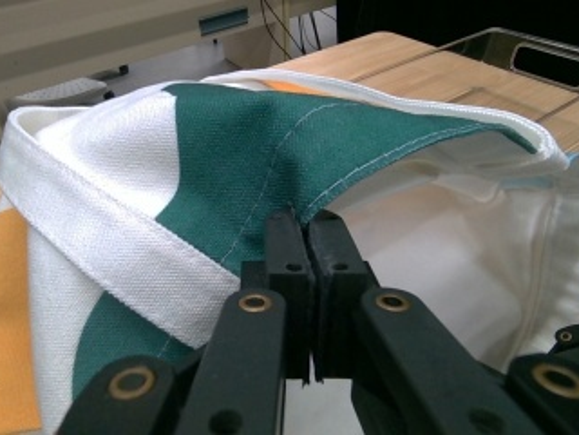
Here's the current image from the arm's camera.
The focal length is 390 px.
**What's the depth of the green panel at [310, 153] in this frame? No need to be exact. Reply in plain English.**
The green panel at [310, 153] lies at roughly 12 cm from the camera.

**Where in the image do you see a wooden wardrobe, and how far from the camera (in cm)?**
I can't find the wooden wardrobe in this picture.

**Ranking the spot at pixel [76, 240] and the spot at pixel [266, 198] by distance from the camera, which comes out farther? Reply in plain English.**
Of the spot at pixel [76, 240] and the spot at pixel [266, 198], the one farther from the camera is the spot at pixel [266, 198].

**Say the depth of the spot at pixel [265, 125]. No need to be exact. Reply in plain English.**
From the lens, the spot at pixel [265, 125] is about 14 cm away.

